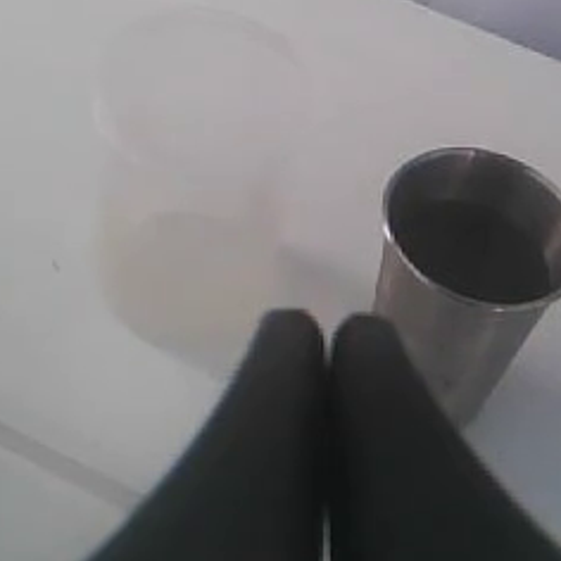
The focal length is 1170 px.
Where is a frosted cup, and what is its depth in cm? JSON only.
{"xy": [200, 86], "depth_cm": 55.4}
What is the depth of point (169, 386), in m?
0.568
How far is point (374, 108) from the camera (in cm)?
73.8
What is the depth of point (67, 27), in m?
0.752
